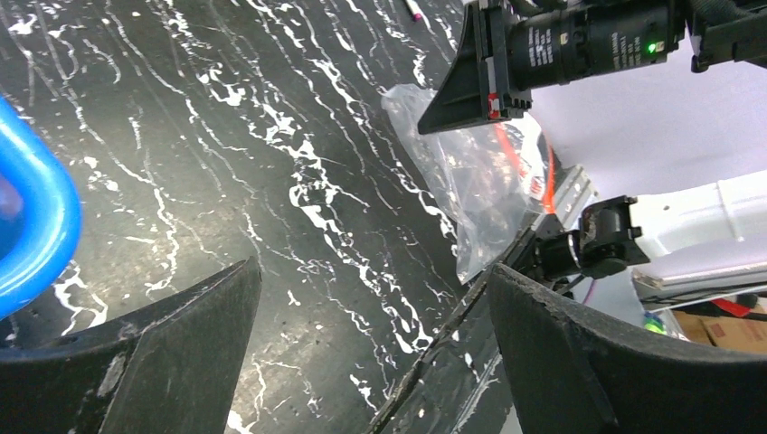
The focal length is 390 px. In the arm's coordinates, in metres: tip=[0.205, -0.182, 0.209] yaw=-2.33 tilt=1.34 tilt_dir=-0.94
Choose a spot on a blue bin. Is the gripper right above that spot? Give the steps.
Blue bin: at (41, 217)
Going straight down, the gripper lands at: (213, 326)
Offset right in the picture ≈ -0.107 m
Offset up in the picture ≈ 0.020 m
Picture right, in the arm's axes = (cos(yaw), sin(yaw)) = (cos(-2.33), sin(-2.33)) = (-0.688, -0.725)
Picture up, in the arm's axes = (-sin(yaw), cos(yaw)) = (0.725, -0.688)
Move = offset right × picture right + offset up × picture up = -0.107 × (-0.688, -0.725) + 0.020 × (0.725, -0.688) = (0.088, 0.064) m
Target = tip + move = (0.205, -0.182) + (0.088, 0.064) = (0.293, -0.118) m
Length of the move = √(0.088² + 0.064²) = 0.109 m
Lined up (within 0.02 m)? 0.109 ≥ 0.02, so no
